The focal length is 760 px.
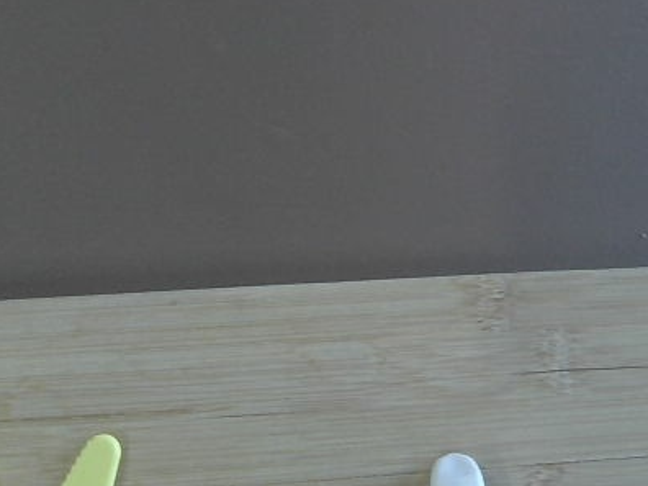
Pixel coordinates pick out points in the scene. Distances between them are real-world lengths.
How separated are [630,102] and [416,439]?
14.5 cm

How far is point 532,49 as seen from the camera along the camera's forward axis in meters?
0.275

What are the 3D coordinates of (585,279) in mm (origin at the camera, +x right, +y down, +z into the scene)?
(88, 12, 252)

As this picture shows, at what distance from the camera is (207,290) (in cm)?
25.1

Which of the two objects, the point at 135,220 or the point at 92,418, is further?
the point at 135,220

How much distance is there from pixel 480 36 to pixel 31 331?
18.3 cm

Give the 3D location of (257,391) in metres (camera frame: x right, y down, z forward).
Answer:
(-0.021, 0.048, 0.248)

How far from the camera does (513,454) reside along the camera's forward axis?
24.7 centimetres

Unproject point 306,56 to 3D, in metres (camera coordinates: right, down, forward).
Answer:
(-0.006, -0.066, 0.273)

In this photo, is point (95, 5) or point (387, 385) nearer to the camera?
point (387, 385)

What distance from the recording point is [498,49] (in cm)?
27.5

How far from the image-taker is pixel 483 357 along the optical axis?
0.249m

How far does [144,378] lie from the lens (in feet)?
0.812

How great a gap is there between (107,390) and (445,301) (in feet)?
0.369

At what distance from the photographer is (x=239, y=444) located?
9.68 inches

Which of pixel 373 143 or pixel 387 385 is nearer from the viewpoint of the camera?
pixel 387 385

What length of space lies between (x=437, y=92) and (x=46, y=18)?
0.454 ft

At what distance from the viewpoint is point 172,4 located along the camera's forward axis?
0.900 feet

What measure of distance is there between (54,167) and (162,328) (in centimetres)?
6.9

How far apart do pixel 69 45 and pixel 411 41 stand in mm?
119

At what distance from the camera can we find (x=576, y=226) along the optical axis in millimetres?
269
